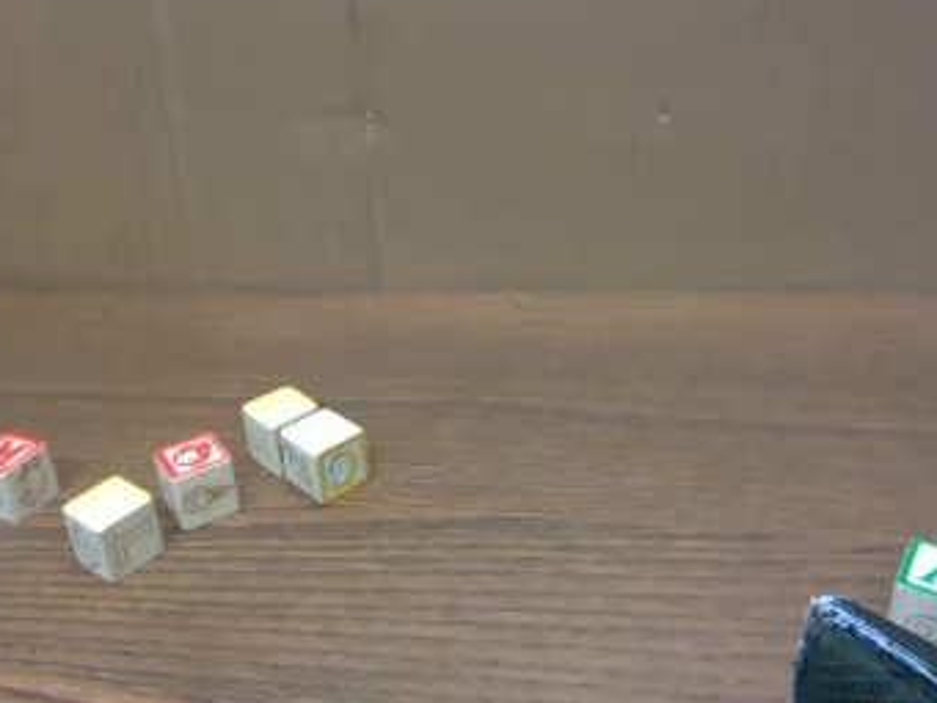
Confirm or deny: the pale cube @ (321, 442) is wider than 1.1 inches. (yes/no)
Yes
